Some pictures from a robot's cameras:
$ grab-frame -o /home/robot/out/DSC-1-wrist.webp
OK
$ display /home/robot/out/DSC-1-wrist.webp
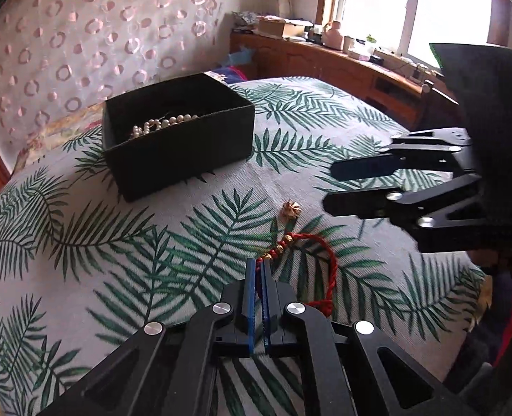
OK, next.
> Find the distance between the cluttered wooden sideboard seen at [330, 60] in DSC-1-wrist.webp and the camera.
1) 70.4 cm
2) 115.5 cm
2) 115.5 cm
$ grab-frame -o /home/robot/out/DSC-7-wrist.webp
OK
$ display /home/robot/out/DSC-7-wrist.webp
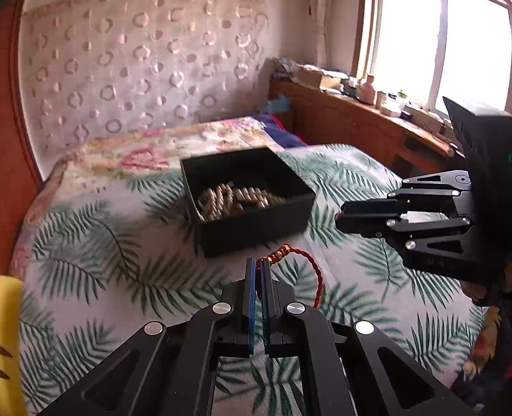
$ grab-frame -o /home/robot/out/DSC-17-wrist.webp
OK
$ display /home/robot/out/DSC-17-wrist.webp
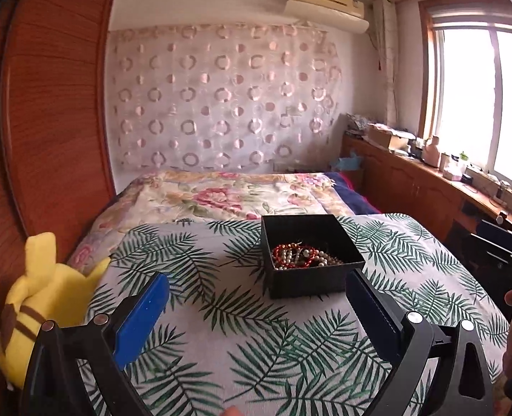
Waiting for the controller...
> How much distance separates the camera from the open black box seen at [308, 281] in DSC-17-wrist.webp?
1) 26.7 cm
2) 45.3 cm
1) 26.7 cm
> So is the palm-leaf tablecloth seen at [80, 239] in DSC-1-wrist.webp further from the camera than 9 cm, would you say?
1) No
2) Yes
2) Yes
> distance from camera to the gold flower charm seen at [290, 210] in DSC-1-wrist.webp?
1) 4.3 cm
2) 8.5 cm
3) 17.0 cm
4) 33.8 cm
3) 17.0 cm
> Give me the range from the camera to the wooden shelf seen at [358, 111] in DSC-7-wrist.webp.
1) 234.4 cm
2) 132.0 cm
2) 132.0 cm
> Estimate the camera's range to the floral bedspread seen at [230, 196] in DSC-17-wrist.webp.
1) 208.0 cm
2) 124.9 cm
2) 124.9 cm
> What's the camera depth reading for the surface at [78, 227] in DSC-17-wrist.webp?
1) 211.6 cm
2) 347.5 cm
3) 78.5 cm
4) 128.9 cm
3) 78.5 cm
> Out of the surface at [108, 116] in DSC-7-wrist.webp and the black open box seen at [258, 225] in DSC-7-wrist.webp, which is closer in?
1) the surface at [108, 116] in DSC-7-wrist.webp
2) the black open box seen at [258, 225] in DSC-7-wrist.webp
2) the black open box seen at [258, 225] in DSC-7-wrist.webp
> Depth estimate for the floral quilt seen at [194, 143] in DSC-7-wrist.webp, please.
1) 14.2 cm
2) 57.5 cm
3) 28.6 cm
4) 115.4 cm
4) 115.4 cm
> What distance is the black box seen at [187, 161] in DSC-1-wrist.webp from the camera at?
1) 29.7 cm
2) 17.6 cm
2) 17.6 cm
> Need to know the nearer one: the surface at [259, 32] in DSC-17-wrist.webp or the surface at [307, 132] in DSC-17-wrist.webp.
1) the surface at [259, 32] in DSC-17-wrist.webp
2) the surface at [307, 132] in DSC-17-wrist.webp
1) the surface at [259, 32] in DSC-17-wrist.webp
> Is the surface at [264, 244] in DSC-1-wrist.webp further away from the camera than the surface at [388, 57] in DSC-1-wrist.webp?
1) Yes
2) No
2) No
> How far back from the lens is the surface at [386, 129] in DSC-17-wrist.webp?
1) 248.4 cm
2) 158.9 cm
2) 158.9 cm
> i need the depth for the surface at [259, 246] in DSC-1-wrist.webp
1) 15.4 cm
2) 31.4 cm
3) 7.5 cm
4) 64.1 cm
1) 15.4 cm
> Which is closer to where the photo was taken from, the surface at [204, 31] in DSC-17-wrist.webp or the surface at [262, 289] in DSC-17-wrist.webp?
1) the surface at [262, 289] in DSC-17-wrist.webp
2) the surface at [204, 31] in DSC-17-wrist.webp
1) the surface at [262, 289] in DSC-17-wrist.webp
